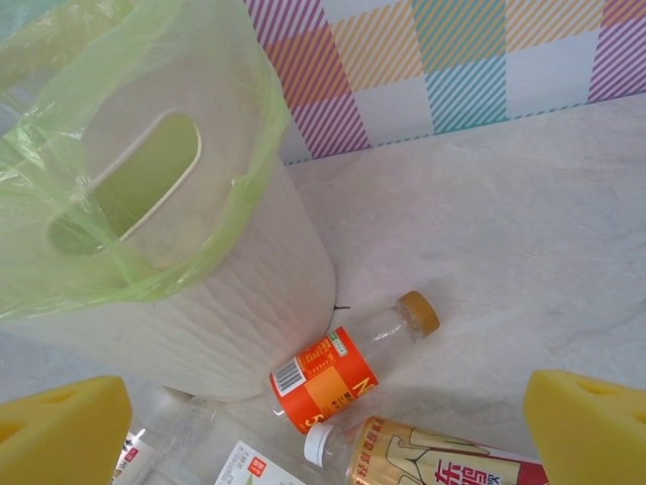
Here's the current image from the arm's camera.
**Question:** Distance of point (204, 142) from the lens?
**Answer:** Relative to the camera, point (204, 142) sits at a depth of 21.2 cm.

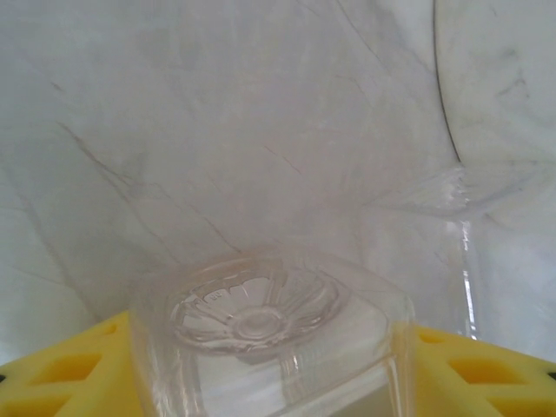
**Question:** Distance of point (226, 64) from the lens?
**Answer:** Relative to the camera, point (226, 64) sits at a depth of 10.4 cm.

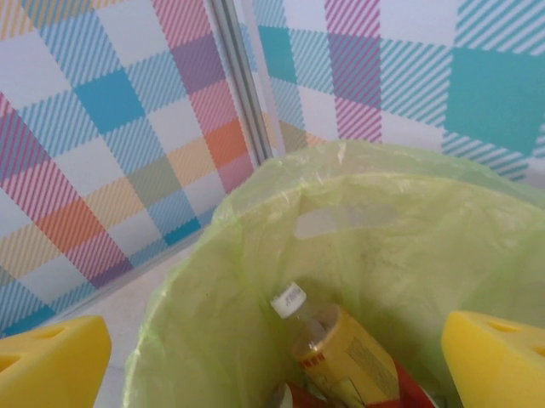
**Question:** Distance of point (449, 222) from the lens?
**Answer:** Relative to the camera, point (449, 222) sits at a depth of 24.9 cm.

